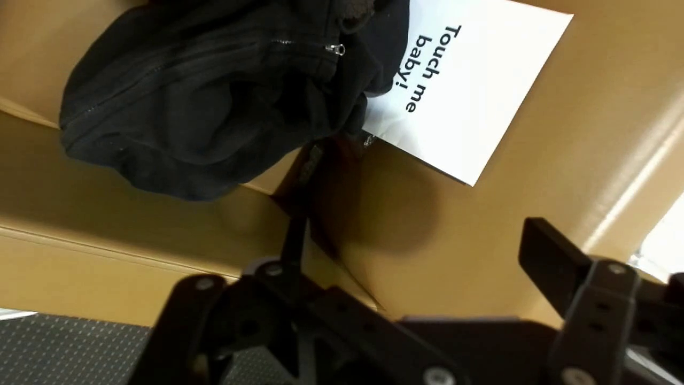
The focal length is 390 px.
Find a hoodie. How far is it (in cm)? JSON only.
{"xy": [214, 102], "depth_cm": 40.1}
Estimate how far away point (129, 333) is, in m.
1.244
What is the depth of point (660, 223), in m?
0.542
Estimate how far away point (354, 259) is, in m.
0.622
